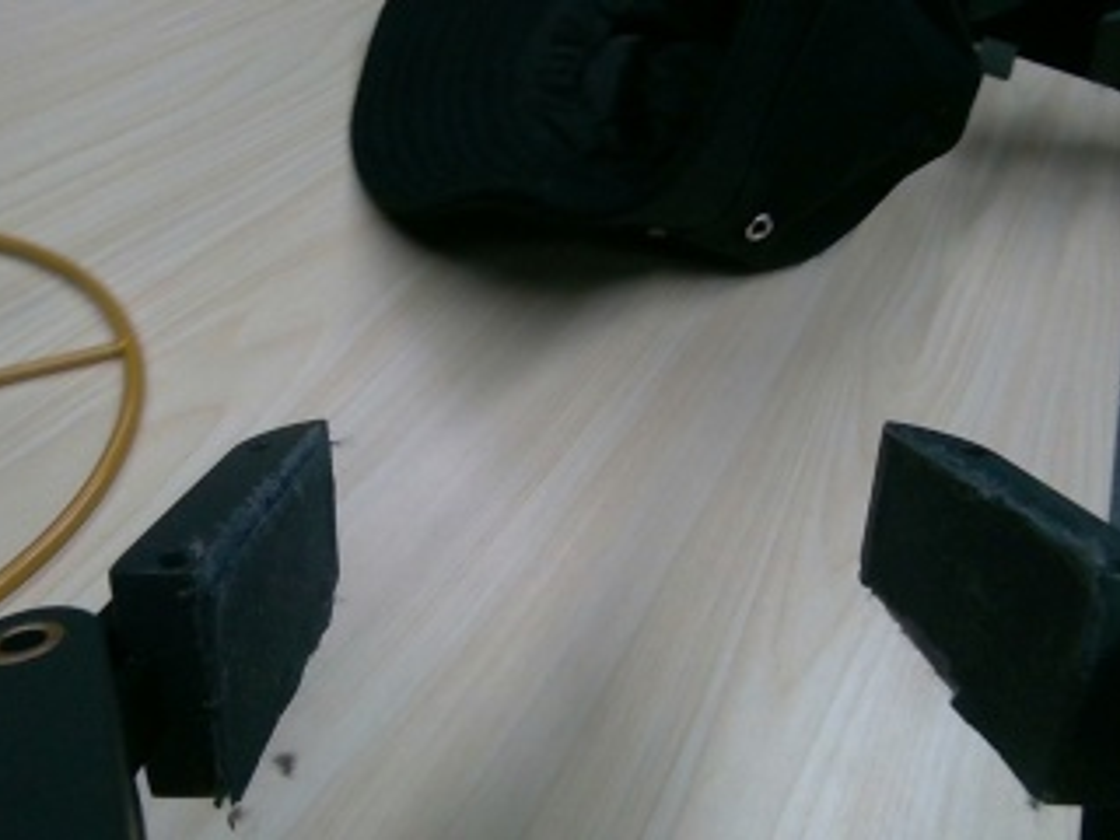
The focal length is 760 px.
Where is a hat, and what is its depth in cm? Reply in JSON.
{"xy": [701, 124], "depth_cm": 20.8}
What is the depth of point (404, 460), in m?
0.214
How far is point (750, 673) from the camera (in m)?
0.186
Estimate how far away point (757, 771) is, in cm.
17.1
